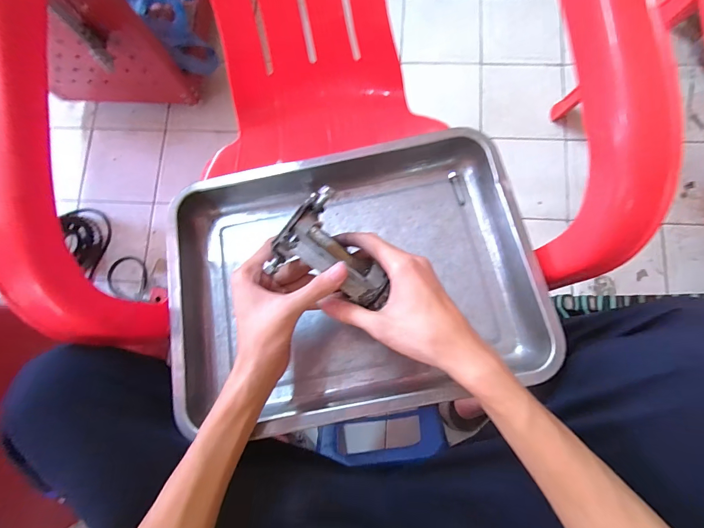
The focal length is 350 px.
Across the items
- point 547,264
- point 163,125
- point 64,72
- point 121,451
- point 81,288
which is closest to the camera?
point 81,288

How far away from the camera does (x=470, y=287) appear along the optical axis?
1.338ft

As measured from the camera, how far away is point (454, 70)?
35.88 inches

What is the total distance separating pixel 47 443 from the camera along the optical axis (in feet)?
1.050

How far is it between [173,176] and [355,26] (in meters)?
0.695

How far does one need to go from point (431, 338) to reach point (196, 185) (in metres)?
0.335

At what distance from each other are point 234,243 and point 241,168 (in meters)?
0.107

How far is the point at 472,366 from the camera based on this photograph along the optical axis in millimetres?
262

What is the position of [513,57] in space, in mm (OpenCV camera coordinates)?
(404, -518, 887)

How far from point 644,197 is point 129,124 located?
3.826ft

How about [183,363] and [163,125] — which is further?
[163,125]

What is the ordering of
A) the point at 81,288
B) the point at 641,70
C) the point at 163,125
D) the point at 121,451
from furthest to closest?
the point at 163,125, the point at 121,451, the point at 81,288, the point at 641,70

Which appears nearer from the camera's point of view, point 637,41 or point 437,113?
point 637,41

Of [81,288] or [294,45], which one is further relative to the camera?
[294,45]

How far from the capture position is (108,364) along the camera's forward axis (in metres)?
0.374

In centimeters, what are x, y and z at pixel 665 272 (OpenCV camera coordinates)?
(70.9, 1.9, 79.9)

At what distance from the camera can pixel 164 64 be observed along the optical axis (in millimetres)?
747

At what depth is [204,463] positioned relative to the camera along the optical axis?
295 millimetres

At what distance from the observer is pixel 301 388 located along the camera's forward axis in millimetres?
395

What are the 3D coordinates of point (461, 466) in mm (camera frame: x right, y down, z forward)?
(120, 221, 385)

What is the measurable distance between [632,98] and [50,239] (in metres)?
0.465

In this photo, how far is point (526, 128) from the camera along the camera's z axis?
857 mm

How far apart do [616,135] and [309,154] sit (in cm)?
36.4
